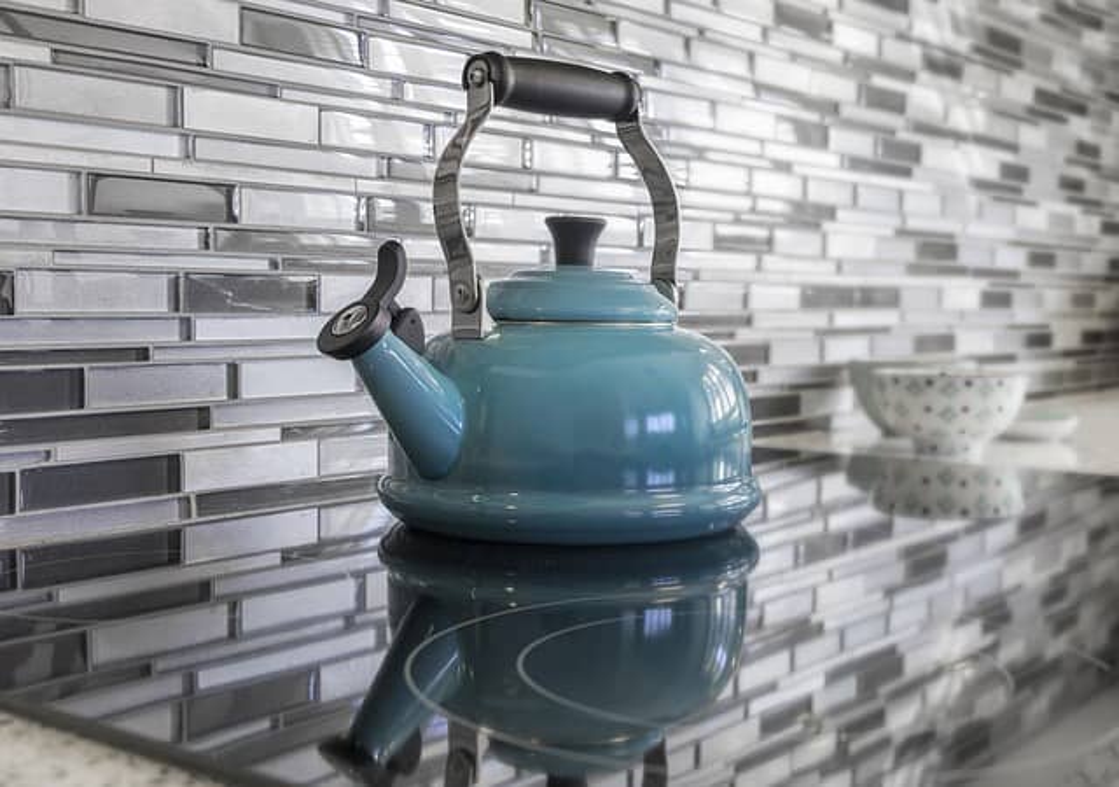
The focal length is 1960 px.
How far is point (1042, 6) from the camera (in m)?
2.263
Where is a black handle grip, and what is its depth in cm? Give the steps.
Location: (556, 86)
Opposite edges: (464, 70), (639, 102)
Span in the image = √((639 - 464)² + (102 - 70)²) = 178 px
True span ≈ 10.4 cm
Depth = focal length × true span / span in the image = 1960 × 10.4 / 178 = 114.5 cm
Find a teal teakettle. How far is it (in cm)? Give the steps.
Location: (553, 364)
Opposite edges: (469, 60), (598, 543)
Span in the image = √((598 - 469)² + (543 - 60)²) = 500 px
True span ≈ 28.2 cm
Depth = focal length × true span / span in the image = 1960 × 28.2 / 500 = 110.5 cm
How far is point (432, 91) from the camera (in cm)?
135.4
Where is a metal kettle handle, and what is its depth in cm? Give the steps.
Location: (560, 102)
Opposite edges: (448, 259), (630, 77)
Span in the image = √((630 - 448)² + (259 - 77)²) = 257 px
True span ≈ 14.9 cm
Depth = focal length × true span / span in the image = 1960 × 14.9 / 257 = 113.6 cm
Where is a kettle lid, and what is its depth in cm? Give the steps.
Location: (577, 285)
Opposite edges: (492, 284), (675, 306)
Span in the image = √((675 - 492)² + (306 - 284)²) = 184 px
True span ≈ 10.9 cm
Depth = focal length × true span / span in the image = 1960 × 10.9 / 184 = 116.1 cm
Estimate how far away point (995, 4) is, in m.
2.136
